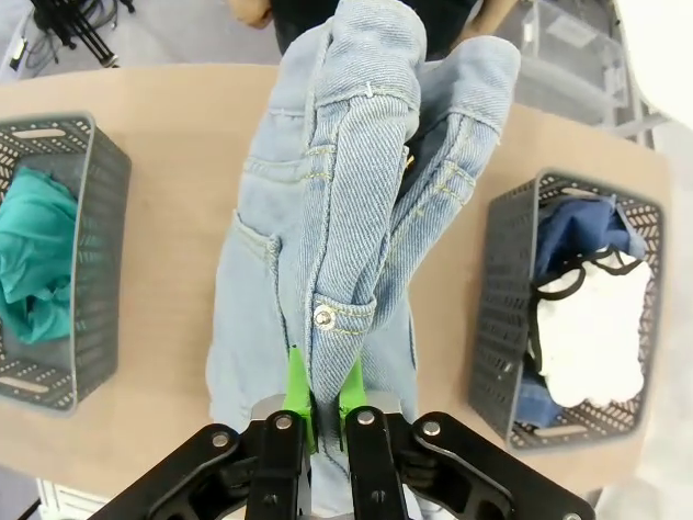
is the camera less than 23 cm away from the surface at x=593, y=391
No
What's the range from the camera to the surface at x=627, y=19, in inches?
21.7 in
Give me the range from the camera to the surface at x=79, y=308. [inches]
12.8 in
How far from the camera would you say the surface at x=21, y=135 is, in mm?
354 mm
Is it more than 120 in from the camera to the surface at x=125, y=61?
No
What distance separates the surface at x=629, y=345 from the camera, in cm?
37.6 cm
